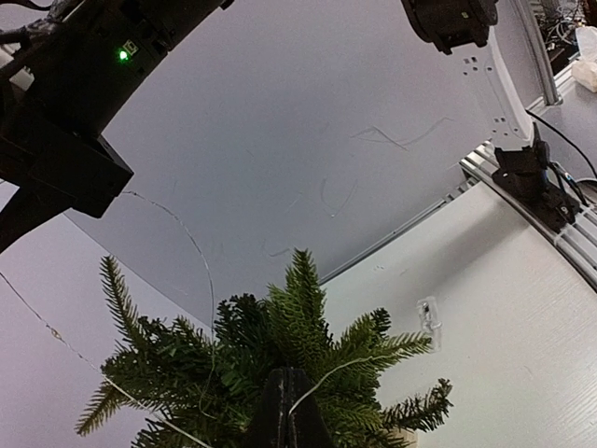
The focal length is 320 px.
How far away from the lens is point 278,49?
0.489m

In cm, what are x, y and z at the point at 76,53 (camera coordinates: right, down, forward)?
(-8.6, -6.6, 9.6)

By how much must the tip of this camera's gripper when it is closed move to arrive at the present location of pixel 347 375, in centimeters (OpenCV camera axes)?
(3.9, 5.1, 9.9)

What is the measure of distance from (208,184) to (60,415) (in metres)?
0.500

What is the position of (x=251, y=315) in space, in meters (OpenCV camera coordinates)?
(-0.028, 0.070, 0.223)

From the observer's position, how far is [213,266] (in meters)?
0.703

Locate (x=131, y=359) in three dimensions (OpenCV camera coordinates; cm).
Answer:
(-10.5, 9.4, 18.0)

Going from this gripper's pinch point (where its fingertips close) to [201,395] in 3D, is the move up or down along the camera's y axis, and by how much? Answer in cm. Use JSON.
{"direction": "down", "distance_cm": 6.0}

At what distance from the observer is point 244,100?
528mm

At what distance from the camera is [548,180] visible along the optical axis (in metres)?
0.440

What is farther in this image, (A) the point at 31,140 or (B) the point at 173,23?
(B) the point at 173,23

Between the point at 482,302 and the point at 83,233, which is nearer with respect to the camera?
the point at 482,302

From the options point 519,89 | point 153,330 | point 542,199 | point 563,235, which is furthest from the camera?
point 519,89

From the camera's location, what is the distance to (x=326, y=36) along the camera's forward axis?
1.592 feet

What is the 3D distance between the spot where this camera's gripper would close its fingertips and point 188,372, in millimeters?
120

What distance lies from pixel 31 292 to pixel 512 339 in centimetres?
78.0

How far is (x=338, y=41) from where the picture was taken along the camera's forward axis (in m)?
0.491

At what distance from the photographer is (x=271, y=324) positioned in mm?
208

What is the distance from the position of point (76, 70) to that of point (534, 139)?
0.535 m

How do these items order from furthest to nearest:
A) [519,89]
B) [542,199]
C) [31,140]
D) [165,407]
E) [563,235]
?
[519,89]
[542,199]
[563,235]
[165,407]
[31,140]

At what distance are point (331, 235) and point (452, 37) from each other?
477 mm

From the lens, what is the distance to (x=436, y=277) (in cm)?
52.1

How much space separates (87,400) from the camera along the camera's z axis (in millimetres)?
401

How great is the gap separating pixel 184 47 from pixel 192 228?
36.1cm

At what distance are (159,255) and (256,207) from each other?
25.1 cm

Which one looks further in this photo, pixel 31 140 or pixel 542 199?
pixel 542 199

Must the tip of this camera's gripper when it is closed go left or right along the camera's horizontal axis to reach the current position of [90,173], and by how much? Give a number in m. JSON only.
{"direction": "left", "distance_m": 0.079}
